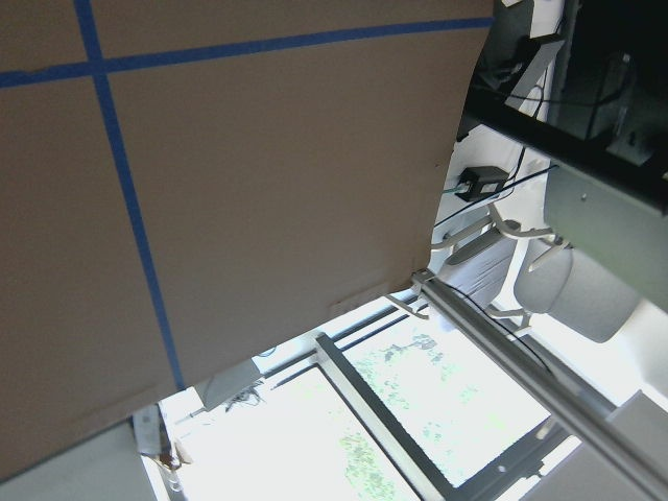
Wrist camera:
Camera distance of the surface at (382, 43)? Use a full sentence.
The distance from the camera to the surface at (382, 43) is 46.2 centimeters.

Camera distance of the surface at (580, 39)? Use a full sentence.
The distance from the camera to the surface at (580, 39) is 58.5 centimeters.

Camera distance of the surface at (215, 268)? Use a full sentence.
The distance from the camera to the surface at (215, 268) is 50.8 centimeters.

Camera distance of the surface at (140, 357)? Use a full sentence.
The distance from the camera to the surface at (140, 357) is 51.9 centimeters.

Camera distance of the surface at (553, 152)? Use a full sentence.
The distance from the camera to the surface at (553, 152) is 59.3 centimeters.

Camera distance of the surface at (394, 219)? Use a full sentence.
The distance from the camera to the surface at (394, 219) is 63.6 centimeters.

